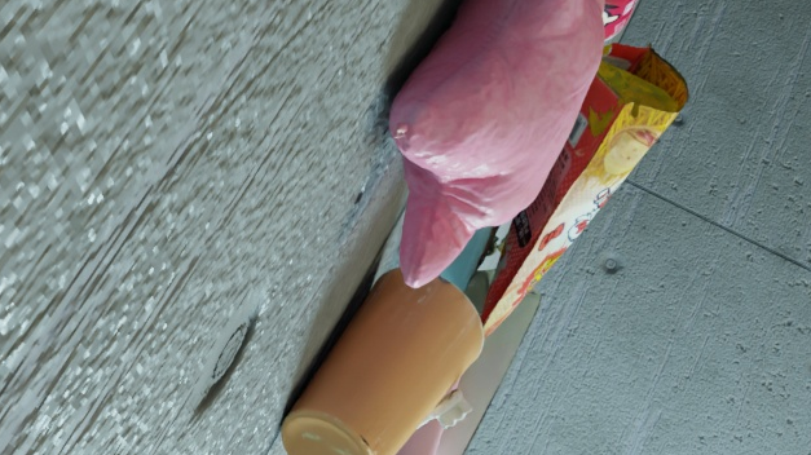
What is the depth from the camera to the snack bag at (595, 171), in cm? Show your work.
Edges: (648, 46), (487, 335)
Real size across the view ≈ 21.6 cm
Apparent size = √((648 − 487)² + (335 − 46)²) = 331 px
Focal length ≈ 1190 px
Distance from the camera = focal length × real size ÷ apparent size = 1190 × 21.6 ÷ 331 = 77.7 cm
